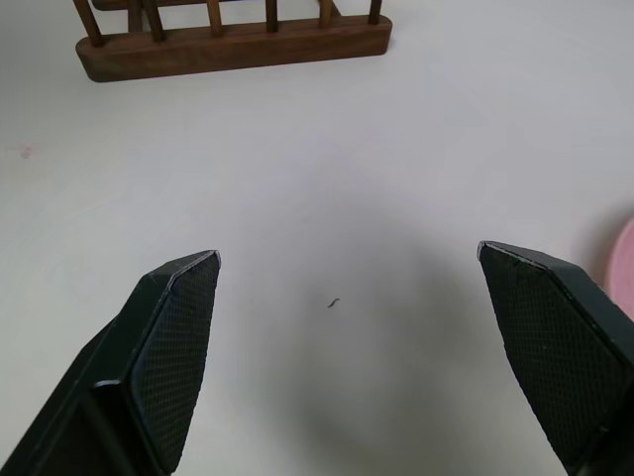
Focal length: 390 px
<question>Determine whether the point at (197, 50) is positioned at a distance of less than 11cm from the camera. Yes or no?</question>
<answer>No</answer>
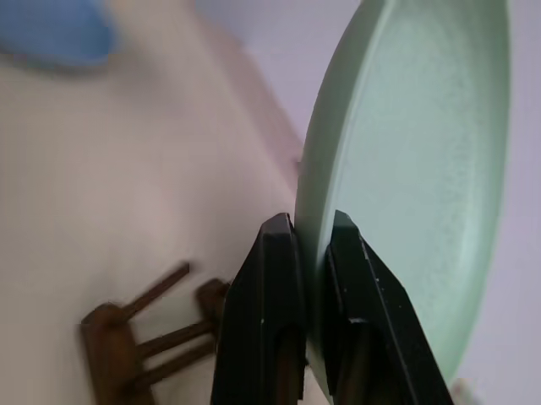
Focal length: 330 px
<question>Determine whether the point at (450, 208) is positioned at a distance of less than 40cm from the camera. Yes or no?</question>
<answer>Yes</answer>
